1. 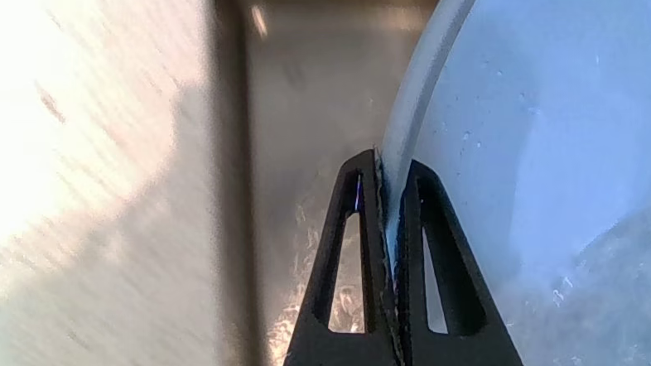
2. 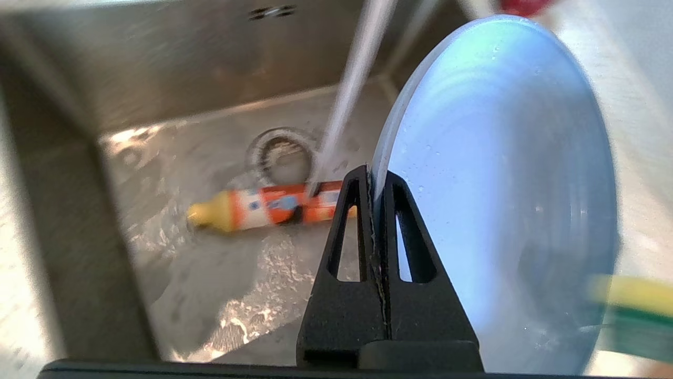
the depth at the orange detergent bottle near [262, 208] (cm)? 44.7
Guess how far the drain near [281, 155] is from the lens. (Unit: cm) 52.6
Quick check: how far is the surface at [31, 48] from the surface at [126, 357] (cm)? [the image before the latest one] 13.7
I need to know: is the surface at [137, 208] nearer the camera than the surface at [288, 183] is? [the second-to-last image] Yes
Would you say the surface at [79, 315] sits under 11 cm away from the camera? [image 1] No
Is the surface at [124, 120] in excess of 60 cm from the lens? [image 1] No
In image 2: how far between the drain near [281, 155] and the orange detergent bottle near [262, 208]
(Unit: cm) 11.3
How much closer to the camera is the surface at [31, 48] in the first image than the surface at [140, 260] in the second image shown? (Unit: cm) 19.7
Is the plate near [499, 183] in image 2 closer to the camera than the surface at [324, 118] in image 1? Yes
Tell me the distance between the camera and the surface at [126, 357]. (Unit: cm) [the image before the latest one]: 22.5
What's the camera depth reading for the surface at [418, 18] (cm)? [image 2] 50.0
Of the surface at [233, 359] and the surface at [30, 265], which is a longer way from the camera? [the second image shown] surface at [233, 359]
